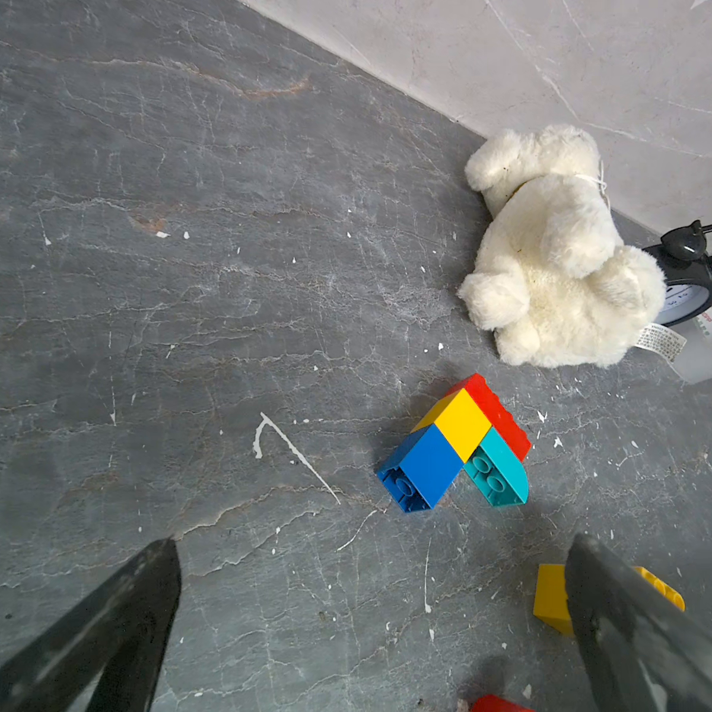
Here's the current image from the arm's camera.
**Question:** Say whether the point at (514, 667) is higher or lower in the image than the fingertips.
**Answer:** lower

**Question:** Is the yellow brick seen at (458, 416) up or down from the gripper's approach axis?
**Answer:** down

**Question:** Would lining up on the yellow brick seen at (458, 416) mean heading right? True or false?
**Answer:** true

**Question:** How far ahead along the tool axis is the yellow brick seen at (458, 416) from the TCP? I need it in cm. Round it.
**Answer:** 16 centimeters

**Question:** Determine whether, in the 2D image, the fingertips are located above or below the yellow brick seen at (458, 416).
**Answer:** below

